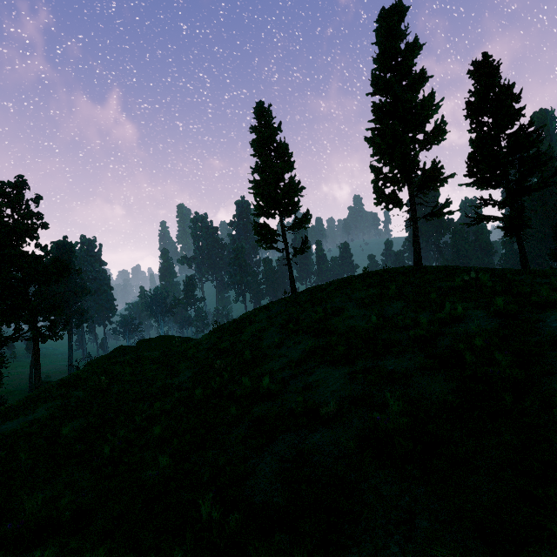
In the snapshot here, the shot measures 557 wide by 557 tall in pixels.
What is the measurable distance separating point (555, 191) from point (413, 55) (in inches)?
3341

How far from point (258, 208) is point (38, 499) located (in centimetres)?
2098

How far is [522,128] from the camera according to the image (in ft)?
61.1

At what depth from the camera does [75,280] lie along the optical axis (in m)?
74.9

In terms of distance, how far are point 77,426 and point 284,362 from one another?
798 centimetres

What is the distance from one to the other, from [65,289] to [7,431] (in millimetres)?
76792

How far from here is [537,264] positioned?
78938mm

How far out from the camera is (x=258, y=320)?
1797cm

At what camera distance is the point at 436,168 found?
14914mm

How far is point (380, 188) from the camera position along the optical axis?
17859mm

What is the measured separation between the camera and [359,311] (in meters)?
12.2

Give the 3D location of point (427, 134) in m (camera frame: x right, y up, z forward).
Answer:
(8.64, 8.34, 16.12)

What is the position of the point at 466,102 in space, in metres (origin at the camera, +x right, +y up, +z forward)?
(14.06, 13.21, 20.88)

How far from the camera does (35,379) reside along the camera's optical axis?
3297 cm

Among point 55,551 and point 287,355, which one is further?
point 287,355

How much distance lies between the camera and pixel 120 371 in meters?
16.4

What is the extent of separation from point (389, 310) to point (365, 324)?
4.38 ft

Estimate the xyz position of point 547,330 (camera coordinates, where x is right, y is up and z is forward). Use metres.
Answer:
(5.21, -1.00, 5.39)

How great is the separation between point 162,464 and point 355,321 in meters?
8.38
